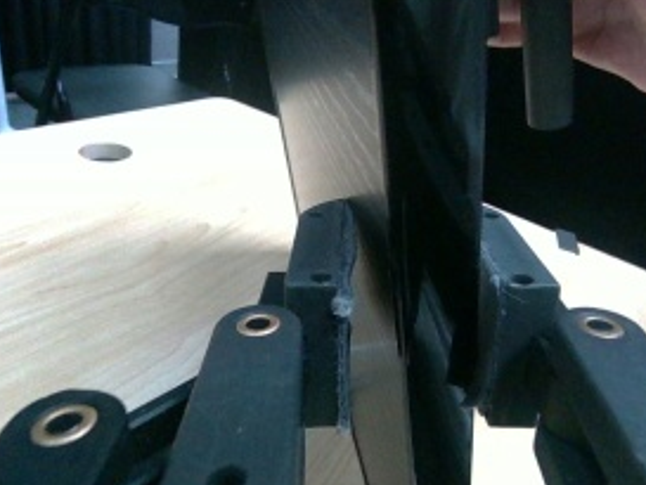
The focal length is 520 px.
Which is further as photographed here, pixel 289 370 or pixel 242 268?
pixel 242 268

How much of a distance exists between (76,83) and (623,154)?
3.888 feet

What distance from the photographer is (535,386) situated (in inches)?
3.07

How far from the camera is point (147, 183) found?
19.01 inches

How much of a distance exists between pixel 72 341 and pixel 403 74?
29.1 cm

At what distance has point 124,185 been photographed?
47.0cm

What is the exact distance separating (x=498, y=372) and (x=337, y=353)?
0.025 metres

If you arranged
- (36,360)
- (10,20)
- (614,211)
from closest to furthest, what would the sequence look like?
1. (36,360)
2. (614,211)
3. (10,20)

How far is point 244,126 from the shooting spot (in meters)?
0.650

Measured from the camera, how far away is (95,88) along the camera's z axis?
114.1 cm

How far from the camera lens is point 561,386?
0.070 meters

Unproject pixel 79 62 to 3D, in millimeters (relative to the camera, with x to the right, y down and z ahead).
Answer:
(-1025, -760, 2194)

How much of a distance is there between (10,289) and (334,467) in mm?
230

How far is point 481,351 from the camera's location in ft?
0.268

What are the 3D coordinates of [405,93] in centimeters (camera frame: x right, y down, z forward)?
(1.2, -2.1, 7.1)

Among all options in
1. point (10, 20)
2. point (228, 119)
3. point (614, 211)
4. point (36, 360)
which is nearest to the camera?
point (36, 360)

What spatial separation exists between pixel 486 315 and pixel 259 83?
1260mm

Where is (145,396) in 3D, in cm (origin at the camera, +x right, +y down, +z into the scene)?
(-9.4, 8.1, 27.9)

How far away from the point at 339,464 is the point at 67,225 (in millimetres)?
279

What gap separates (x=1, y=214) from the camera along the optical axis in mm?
403

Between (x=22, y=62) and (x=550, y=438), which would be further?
(x=22, y=62)

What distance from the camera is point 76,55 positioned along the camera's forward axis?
2.177 m

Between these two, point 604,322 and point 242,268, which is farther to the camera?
point 242,268
